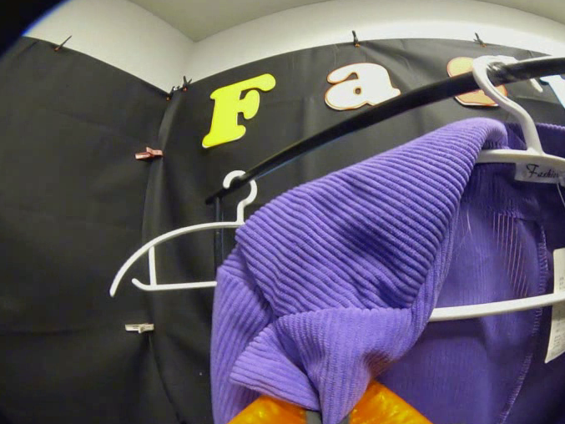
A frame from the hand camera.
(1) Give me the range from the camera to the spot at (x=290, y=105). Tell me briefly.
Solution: Around 33.7 inches.
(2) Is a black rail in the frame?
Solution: yes
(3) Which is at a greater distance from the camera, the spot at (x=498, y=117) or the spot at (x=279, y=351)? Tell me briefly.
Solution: The spot at (x=498, y=117) is more distant.
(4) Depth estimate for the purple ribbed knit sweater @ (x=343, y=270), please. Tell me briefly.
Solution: Roughly 3.8 inches from the viewpoint.
